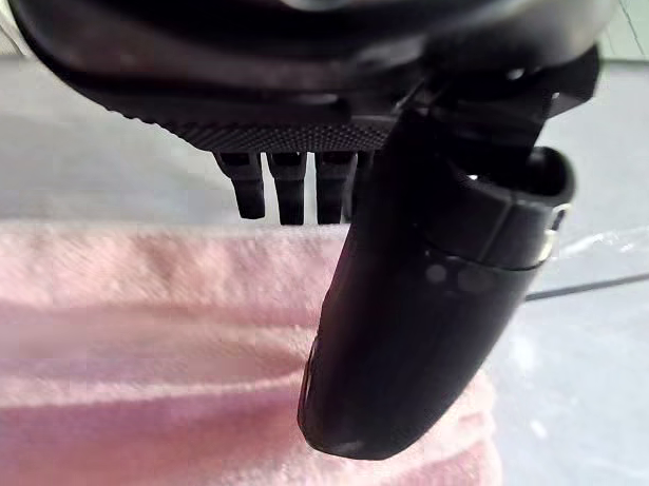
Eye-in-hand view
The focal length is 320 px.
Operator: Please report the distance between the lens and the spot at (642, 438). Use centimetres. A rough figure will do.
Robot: 20 centimetres
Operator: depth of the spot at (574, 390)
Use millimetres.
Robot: 201 millimetres
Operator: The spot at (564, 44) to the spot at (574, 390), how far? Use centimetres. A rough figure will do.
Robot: 24 centimetres
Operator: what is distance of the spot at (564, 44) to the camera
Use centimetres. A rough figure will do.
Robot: 5 centimetres
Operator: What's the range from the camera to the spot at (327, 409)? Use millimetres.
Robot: 68 millimetres
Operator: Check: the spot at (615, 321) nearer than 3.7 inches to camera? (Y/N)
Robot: N
